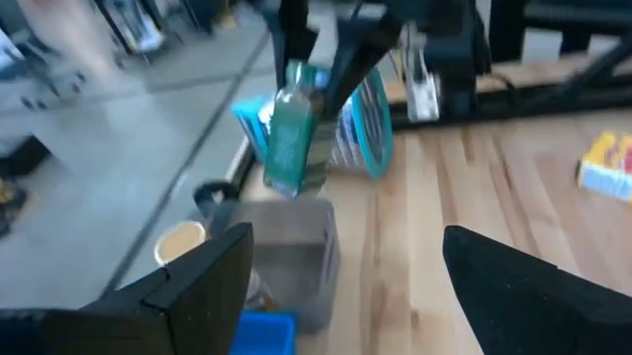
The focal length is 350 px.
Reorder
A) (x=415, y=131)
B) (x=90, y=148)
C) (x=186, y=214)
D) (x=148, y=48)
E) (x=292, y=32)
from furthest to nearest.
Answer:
(x=148, y=48)
(x=90, y=148)
(x=186, y=214)
(x=415, y=131)
(x=292, y=32)

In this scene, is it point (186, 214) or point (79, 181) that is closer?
point (186, 214)

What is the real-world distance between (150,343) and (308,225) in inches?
15.74

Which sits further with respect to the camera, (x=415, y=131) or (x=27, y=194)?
(x=27, y=194)

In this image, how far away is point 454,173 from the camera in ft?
1.653

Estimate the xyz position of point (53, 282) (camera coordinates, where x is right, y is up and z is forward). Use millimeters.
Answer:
(-1337, -535, 1762)

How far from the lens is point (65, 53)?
14.362ft

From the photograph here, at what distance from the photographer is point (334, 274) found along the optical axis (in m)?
0.404

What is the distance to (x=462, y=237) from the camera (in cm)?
9.5

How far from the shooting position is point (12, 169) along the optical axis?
2.561 metres

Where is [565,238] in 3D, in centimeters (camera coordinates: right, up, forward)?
(28.4, -6.9, 39.2)

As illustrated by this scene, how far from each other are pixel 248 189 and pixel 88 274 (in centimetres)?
160.1

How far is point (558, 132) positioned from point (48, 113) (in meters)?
4.229

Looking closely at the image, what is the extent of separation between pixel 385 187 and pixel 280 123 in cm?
28.0

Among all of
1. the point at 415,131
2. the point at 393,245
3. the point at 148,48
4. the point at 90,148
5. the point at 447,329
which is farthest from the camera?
the point at 148,48

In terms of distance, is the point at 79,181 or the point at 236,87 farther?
the point at 236,87

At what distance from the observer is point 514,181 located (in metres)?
0.468

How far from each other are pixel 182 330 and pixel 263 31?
3998 millimetres

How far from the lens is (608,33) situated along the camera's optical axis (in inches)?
24.28

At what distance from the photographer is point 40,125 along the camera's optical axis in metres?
3.277

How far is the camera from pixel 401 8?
0.208 meters

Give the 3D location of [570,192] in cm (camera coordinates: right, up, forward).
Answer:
(32.1, -1.8, 43.5)

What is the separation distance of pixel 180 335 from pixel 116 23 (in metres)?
4.631
